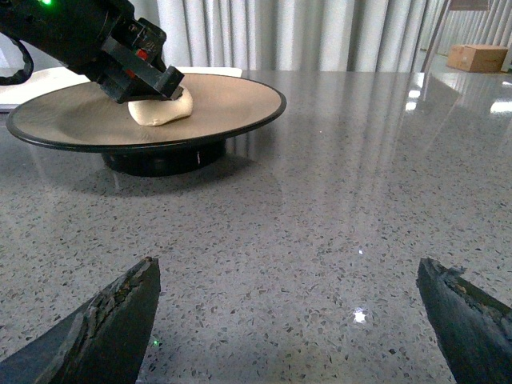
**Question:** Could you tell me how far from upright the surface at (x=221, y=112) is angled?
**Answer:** 75 deg

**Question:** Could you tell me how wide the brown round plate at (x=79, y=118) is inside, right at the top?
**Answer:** 197 millimetres

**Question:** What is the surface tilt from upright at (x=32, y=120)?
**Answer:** 65 deg

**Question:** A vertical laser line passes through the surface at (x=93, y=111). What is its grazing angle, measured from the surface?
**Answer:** 62 deg

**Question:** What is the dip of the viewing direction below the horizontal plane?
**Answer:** 30 deg

